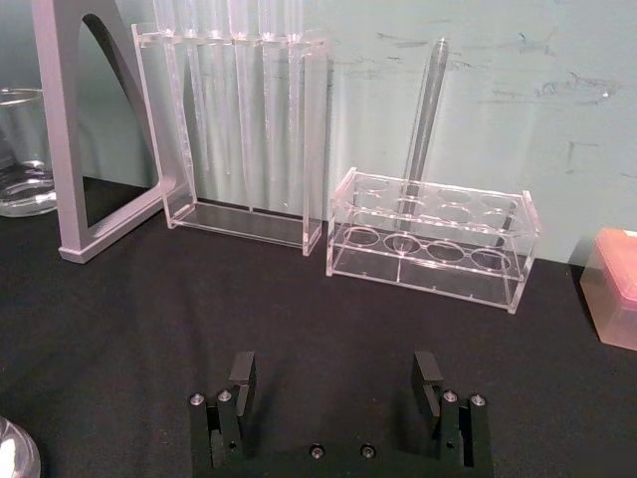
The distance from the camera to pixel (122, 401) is 231 millimetres.
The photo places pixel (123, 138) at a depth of 470 millimetres.
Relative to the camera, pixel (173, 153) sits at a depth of 390 millimetres.
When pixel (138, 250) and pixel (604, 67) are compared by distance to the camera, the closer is pixel (604, 67).
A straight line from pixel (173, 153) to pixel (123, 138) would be 125 millimetres long.
